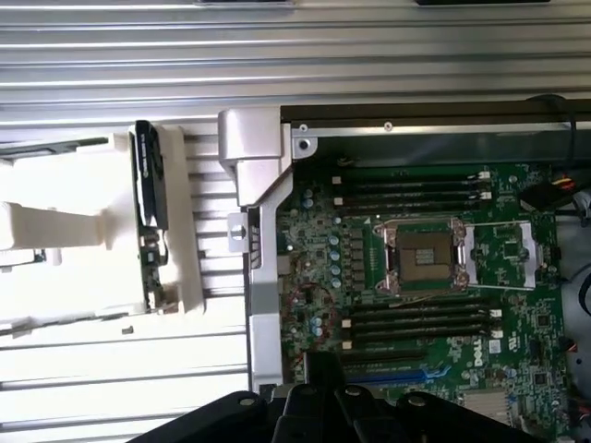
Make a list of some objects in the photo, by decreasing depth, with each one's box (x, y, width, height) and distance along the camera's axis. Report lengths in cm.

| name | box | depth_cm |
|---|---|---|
| open computer chassis | [219, 98, 372, 341] | 36.8 |
| green motherboard | [277, 163, 292, 276] | 36.7 |

